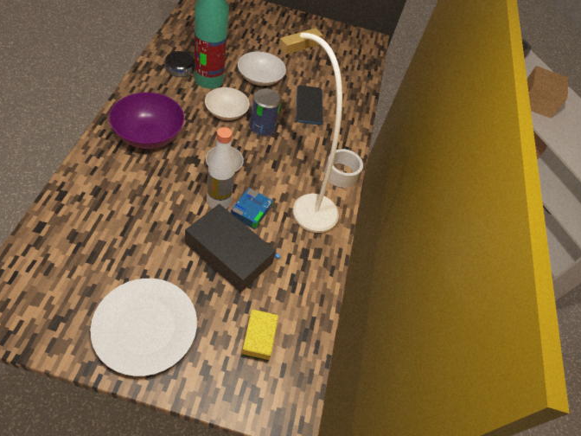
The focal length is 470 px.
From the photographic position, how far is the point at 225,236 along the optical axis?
1.028 metres

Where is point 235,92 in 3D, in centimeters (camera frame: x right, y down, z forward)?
(-15.8, -35.9, 135.3)

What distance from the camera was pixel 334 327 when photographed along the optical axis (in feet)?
3.318

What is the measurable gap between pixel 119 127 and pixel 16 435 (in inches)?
43.12

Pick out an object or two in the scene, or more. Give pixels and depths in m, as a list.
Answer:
- plate [143, 327]: 0.934 m
- box [252, 208]: 1.121 m
- can [179, 64]: 1.371 m
- bowl [226, 103]: 1.354 m

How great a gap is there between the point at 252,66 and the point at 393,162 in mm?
543

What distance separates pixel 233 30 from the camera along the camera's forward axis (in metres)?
1.572

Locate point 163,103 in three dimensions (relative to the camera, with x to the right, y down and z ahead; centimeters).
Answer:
(-34.0, -30.7, 125.4)

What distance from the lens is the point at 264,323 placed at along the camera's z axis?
3.120 ft

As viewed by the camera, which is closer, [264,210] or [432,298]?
[432,298]

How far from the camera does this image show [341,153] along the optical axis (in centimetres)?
126.3

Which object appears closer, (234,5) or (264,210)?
(264,210)

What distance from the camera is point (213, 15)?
3.931 feet

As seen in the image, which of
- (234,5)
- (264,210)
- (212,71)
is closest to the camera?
(264,210)

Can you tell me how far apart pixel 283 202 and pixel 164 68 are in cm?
58.6

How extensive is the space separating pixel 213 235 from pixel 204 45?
56.5 cm

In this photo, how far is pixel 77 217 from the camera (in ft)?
3.466

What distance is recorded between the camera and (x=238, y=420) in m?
0.868
